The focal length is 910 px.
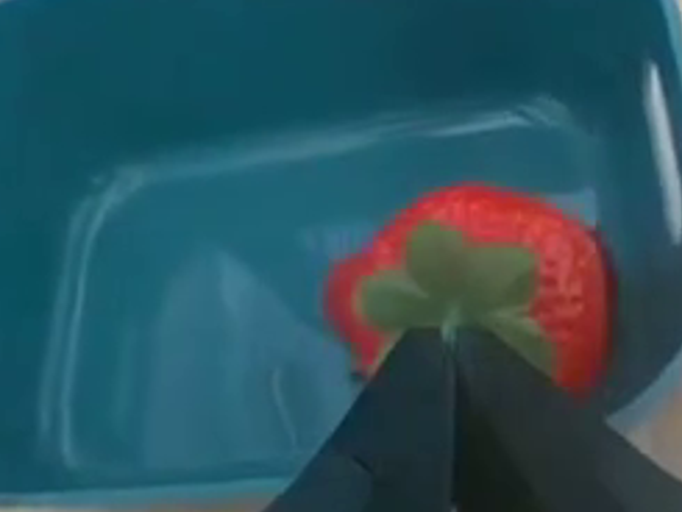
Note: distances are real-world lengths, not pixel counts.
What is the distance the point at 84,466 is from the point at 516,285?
0.360 feet

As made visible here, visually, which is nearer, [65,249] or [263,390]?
[263,390]

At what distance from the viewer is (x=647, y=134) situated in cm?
18.1

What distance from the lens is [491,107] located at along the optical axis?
20.7 centimetres

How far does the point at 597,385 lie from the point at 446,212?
0.139 ft

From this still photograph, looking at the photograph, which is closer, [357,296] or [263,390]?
[357,296]

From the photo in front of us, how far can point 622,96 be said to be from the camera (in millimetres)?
187

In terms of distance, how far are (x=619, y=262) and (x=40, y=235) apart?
137 millimetres

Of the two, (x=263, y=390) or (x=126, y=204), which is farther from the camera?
(x=126, y=204)

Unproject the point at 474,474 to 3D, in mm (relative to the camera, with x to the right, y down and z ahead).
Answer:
(12, 20, 84)

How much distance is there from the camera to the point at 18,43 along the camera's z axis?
20.2 cm

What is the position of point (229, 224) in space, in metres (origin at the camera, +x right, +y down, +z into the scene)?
(-0.027, -0.008, 0.220)

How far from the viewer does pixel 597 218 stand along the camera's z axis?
0.624 ft

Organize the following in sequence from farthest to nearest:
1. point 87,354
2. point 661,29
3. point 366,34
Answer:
1. point 87,354
2. point 366,34
3. point 661,29

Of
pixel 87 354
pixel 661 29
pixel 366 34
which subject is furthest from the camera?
pixel 87 354

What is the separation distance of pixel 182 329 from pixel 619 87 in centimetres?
11.2

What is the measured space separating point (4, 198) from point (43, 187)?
0.011 metres

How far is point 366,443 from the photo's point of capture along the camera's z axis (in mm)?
75

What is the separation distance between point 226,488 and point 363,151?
93 mm

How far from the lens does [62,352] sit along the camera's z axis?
0.721 feet

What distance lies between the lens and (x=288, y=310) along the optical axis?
8.09 inches

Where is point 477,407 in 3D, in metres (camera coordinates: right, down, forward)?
(0.013, 0.014, 0.084)

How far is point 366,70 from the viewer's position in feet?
0.674
